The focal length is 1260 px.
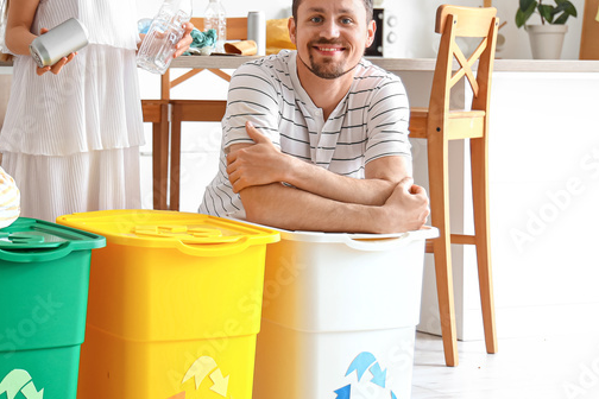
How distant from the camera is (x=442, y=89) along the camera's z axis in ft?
11.0

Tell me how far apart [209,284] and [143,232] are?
146 mm

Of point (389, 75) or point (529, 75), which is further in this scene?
point (529, 75)

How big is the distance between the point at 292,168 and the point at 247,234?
0.67 feet

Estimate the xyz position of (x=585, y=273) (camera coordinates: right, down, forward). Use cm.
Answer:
(89, 23, 392)

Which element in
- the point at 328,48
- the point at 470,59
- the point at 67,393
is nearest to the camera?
the point at 67,393

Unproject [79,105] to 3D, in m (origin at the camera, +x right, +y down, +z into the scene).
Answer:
(-0.44, -0.19, 2.51)

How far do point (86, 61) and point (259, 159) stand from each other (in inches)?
16.9

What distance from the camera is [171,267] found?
6.93 ft

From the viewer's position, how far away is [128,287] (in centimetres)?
212

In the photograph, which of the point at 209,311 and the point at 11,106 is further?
the point at 11,106

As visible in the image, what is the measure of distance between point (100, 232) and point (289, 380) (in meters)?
0.46

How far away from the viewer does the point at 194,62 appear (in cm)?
336

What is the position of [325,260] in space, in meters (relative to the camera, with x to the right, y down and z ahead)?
(0.05, 0.11, 2.26)

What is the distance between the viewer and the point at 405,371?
7.79 feet

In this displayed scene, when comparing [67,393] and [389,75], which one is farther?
[389,75]

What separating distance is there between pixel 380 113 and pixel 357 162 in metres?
0.11

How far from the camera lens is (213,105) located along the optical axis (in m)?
4.00

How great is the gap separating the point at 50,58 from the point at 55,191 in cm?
29

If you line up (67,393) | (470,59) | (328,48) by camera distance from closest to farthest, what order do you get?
(67,393), (328,48), (470,59)

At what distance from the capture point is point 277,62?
259cm

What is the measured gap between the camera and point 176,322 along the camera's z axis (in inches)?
83.9

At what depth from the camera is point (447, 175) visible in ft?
11.6
